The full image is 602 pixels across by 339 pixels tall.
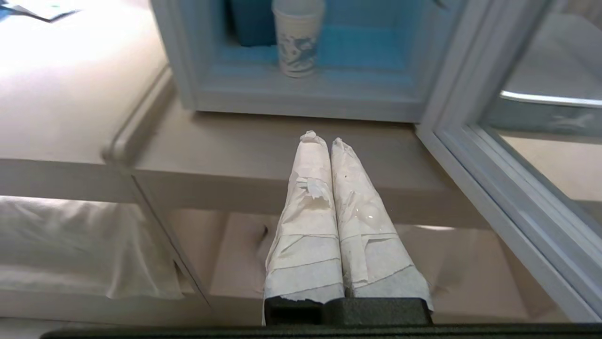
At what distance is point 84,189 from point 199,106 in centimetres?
21.5

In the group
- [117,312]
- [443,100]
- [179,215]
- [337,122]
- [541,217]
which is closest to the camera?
[541,217]

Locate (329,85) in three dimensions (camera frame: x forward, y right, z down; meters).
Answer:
(0.456, 0.040, -0.127)

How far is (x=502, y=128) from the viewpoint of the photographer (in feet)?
1.18

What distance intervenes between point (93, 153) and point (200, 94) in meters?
0.17

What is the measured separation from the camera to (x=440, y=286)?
802 mm

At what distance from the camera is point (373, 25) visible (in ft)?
1.88

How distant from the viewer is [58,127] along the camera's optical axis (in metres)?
0.45

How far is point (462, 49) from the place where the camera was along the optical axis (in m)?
0.33

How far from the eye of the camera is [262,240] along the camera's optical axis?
0.87m

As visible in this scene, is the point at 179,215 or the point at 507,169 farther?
the point at 179,215

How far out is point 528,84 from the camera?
0.32 m

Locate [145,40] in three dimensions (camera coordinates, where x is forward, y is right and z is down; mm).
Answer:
(645, -336, -278)

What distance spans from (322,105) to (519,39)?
0.798ft

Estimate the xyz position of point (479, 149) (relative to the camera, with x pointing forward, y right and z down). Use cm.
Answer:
(35.2, 20.6, -2.4)

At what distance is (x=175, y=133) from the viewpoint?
1.500 ft

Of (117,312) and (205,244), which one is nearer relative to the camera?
(205,244)

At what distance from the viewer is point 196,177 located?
409 millimetres

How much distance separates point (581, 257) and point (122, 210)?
79.9cm

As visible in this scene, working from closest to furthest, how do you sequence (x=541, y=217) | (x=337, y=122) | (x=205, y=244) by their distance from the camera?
(x=541, y=217)
(x=337, y=122)
(x=205, y=244)

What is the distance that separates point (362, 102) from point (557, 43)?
8.77 inches

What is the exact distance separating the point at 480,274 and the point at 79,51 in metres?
1.15

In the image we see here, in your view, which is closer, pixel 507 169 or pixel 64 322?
pixel 507 169
